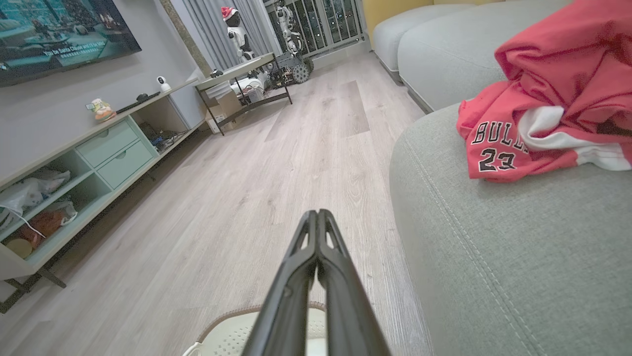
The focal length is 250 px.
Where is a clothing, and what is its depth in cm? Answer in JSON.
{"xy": [545, 121], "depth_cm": 22.8}
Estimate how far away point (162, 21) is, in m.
2.575
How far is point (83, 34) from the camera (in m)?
1.687
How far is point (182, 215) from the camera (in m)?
1.290
